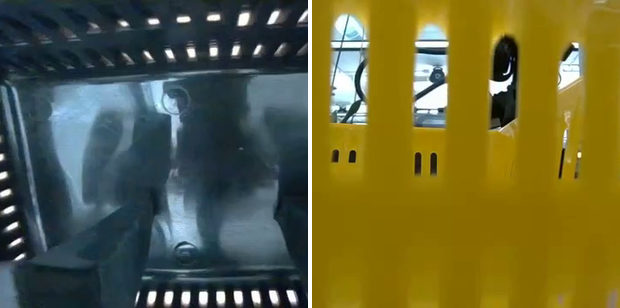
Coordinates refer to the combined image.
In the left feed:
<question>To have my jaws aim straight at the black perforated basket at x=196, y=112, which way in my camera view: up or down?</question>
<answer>up</answer>
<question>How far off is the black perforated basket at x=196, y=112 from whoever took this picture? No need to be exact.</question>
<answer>106 mm</answer>
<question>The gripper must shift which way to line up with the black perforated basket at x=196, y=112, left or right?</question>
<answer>left</answer>
